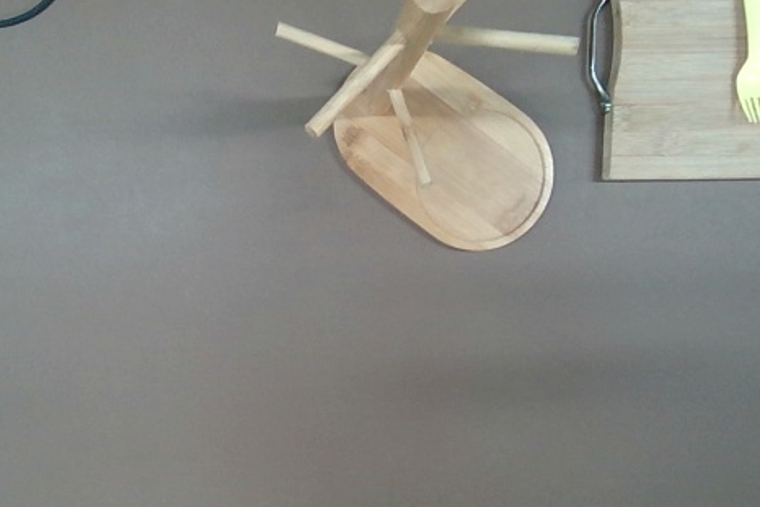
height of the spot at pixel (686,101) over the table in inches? 0.7
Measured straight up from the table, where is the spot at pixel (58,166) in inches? 0.0
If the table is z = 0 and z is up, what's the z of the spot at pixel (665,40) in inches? 0.7
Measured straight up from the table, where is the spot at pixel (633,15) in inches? 0.7
